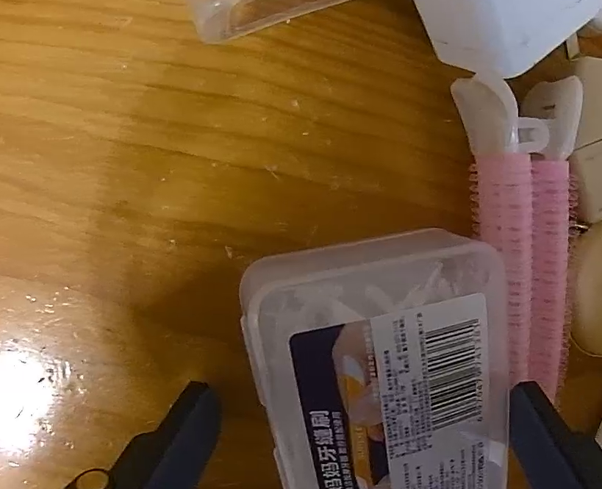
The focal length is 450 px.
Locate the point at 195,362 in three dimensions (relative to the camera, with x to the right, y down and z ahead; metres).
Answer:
(-0.029, 0.032, 0.119)

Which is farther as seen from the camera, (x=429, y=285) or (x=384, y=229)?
(x=384, y=229)

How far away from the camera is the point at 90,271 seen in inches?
4.39

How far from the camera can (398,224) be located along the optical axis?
12.1cm

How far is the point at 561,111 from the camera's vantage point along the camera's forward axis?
9.9cm

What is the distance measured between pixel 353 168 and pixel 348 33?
3.7 centimetres

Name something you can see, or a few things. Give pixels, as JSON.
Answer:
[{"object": "clear plastic box", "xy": [380, 403]}]

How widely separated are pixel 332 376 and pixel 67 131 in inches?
3.56

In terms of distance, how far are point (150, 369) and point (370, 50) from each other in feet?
0.346

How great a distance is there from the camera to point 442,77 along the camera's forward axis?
0.117m

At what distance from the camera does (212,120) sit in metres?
0.111

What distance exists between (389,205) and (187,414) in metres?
0.074

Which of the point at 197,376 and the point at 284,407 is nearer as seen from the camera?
the point at 284,407

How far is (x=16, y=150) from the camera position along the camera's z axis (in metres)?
0.104

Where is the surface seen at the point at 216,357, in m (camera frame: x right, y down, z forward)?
(-0.024, 0.030, 0.120)

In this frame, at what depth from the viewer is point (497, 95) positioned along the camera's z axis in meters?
0.093

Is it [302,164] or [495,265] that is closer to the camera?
[495,265]

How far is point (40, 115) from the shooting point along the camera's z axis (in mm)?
104
